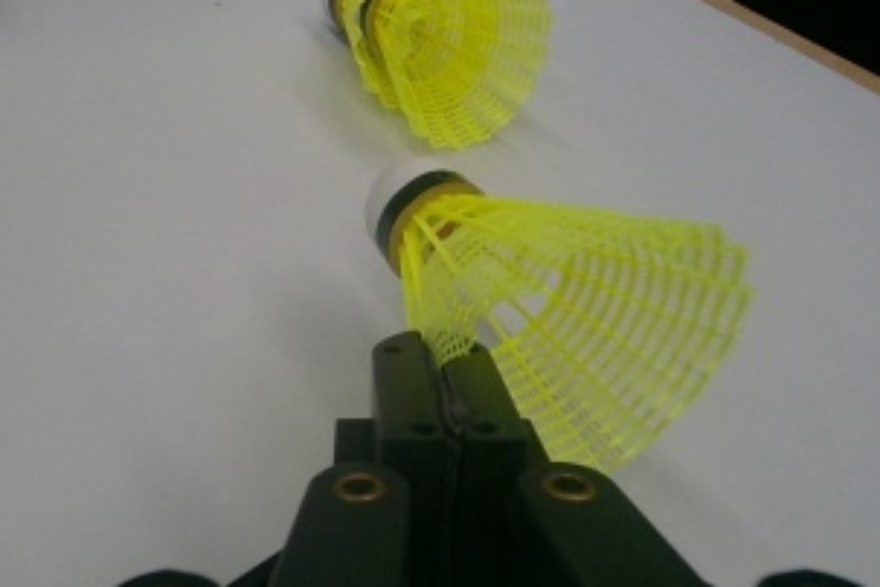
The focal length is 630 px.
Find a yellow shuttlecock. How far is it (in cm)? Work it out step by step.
Location: (451, 47)
Edges: (361, 71), (538, 71)
Size in pixels = 538 - 361 = 177 px
Real size ≈ 6.7 cm
Depth = focal length * real size / size in pixels = 630 * 6.7 / 177 = 23.8 cm
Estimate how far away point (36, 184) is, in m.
0.190
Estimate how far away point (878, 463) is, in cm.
17.4
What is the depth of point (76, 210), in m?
0.186
